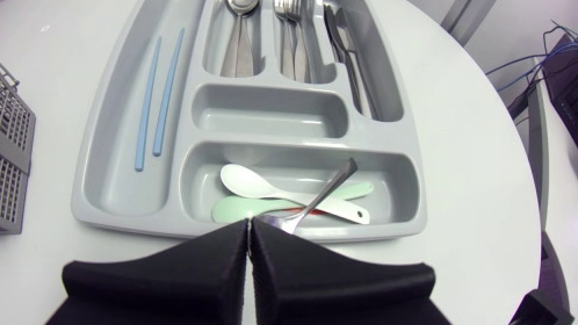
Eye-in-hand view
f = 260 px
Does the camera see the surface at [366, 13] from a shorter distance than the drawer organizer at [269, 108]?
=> Nope
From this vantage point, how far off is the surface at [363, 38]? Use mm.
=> About 295 mm
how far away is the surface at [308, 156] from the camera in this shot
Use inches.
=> About 8.1 in
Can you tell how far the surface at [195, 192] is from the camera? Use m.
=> About 0.197 m
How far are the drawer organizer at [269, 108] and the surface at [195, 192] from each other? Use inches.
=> About 3.8 in
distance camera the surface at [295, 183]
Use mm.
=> About 221 mm
